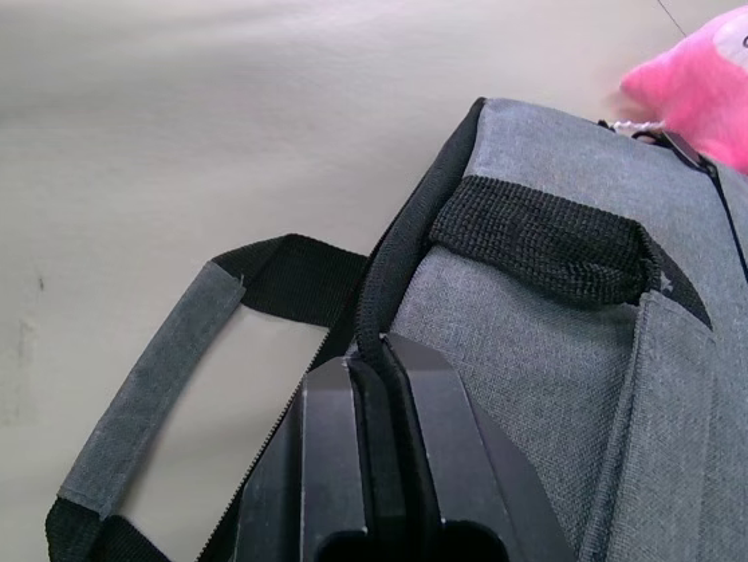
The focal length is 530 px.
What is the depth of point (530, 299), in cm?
12.3
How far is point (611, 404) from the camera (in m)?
0.107
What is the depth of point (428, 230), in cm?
13.3
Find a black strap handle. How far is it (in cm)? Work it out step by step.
Location: (539, 238)
Opposite edges: (441, 212), (657, 280)
Size in pixels = sqrt((657 - 441)^2 + (280 - 212)^2) = 226 px
Physical size ≈ 5.3 cm
Distance from the camera = focal length * physical size / size in pixels = 530 * 5.3 / 226 = 12.4 cm
